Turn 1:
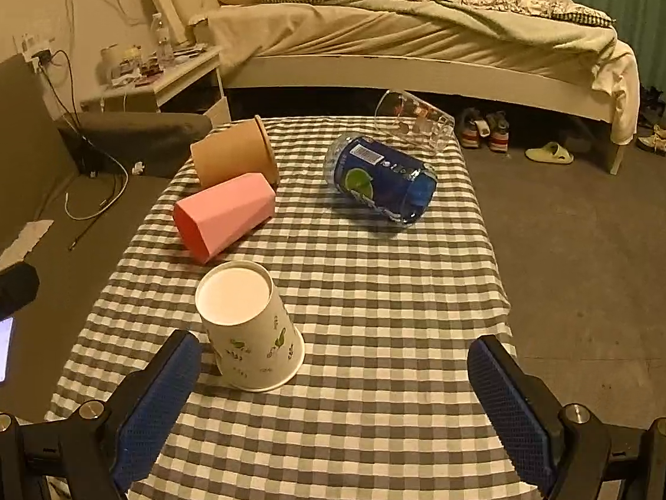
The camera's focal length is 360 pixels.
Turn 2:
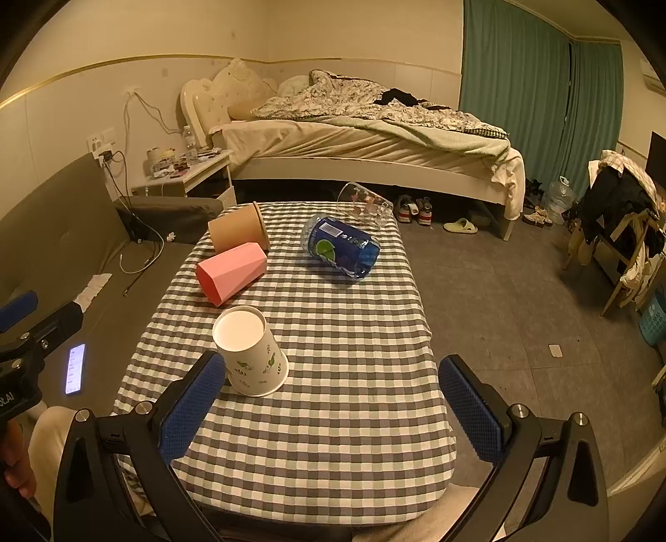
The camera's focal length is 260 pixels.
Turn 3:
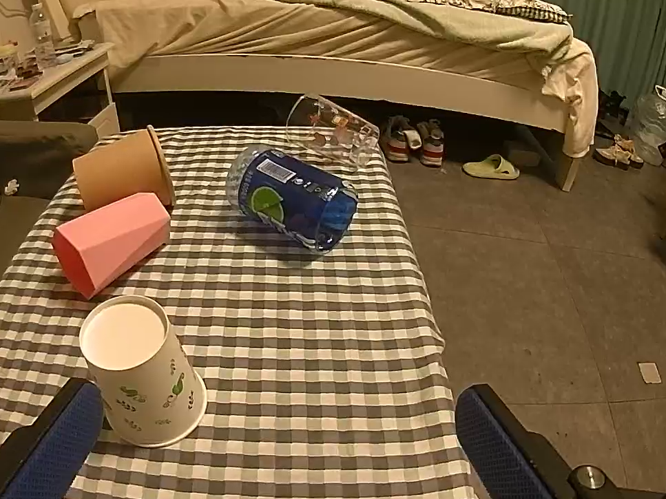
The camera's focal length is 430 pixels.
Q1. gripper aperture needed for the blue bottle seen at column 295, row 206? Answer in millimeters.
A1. Around 66mm

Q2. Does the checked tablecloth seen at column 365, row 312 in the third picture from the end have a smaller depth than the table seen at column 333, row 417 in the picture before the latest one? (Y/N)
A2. N

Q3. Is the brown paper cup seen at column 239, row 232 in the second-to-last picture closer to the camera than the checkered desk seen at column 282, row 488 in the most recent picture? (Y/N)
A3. N

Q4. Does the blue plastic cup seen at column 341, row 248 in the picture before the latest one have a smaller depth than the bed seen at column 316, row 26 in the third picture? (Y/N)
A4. Y

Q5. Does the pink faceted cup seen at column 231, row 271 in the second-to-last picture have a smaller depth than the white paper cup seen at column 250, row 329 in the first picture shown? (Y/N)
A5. N

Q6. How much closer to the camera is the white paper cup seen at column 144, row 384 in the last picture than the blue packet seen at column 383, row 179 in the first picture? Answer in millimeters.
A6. 137mm

